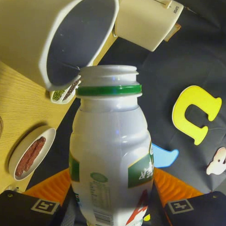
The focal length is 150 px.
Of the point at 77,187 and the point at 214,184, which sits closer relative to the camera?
the point at 77,187

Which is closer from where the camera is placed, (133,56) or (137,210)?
(137,210)

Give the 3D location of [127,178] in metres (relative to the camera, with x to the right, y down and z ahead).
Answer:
(0.008, 0.044, 0.080)

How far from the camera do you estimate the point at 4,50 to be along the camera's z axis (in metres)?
0.06

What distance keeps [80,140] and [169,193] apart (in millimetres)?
75

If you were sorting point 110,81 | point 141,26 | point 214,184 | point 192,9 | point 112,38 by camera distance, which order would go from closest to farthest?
1. point 110,81
2. point 141,26
3. point 112,38
4. point 192,9
5. point 214,184

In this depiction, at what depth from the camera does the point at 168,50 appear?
0.73 metres

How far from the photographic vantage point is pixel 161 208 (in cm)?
7.2

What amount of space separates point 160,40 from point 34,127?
1.520 ft

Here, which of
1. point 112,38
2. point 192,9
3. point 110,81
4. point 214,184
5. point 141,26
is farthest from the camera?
point 214,184

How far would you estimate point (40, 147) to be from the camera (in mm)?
388

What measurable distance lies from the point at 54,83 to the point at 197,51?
0.96 m

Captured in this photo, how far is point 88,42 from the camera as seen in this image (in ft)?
0.38

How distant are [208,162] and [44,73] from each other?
1.11m

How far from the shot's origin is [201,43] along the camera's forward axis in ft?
2.45

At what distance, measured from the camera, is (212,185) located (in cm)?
86.3

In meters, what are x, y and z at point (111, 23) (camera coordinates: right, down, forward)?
(-0.002, -0.085, 0.104)

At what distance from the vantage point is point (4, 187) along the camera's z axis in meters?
0.30

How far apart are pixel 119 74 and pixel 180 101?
2.570 feet

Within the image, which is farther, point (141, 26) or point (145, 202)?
point (141, 26)

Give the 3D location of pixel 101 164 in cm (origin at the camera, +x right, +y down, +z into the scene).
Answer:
(-0.7, 3.3, 7.8)

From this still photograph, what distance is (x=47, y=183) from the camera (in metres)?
0.10

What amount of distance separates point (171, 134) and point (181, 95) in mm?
254
